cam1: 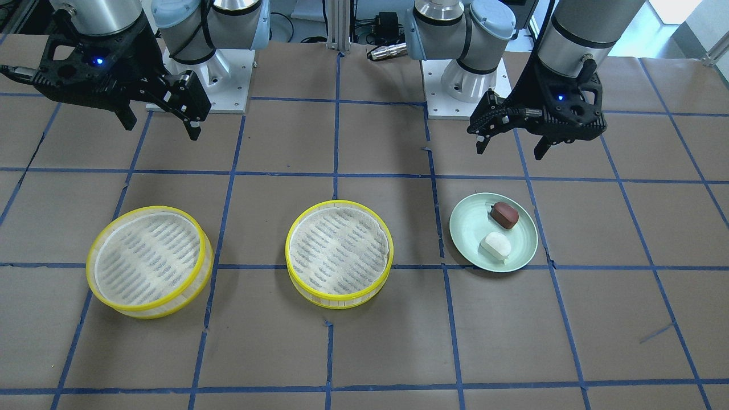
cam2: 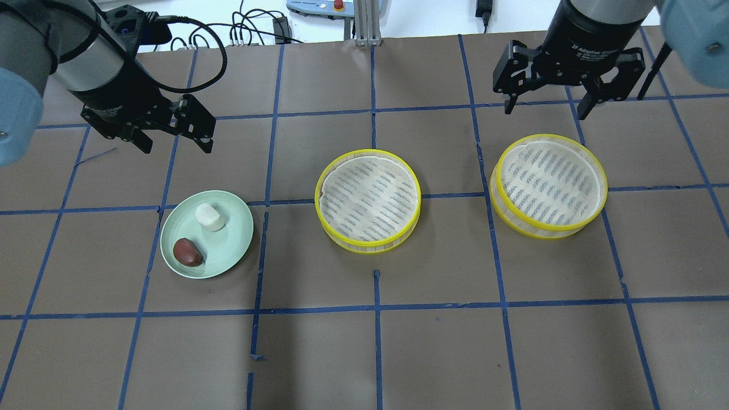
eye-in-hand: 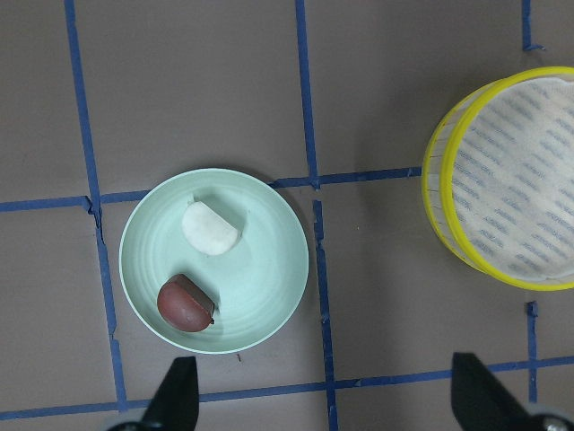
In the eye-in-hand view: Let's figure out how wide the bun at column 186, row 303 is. 65 mm
